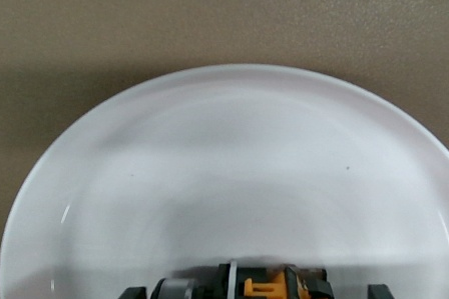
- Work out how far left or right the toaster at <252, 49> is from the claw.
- Not in the image.
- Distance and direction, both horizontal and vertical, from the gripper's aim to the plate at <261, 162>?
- 0.3 centimeters right, 5.8 centimeters up.
